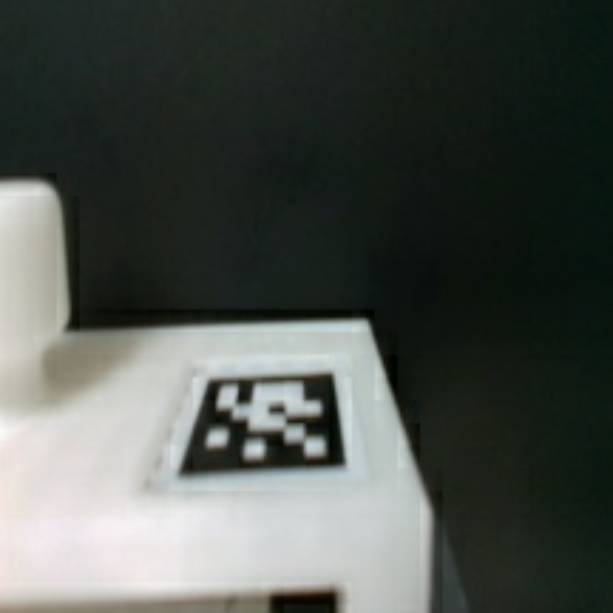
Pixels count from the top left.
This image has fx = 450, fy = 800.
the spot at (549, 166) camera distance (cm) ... 9.3
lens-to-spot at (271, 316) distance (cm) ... 9.7
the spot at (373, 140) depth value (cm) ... 9.2
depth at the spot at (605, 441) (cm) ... 10.3
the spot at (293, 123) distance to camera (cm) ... 9.1
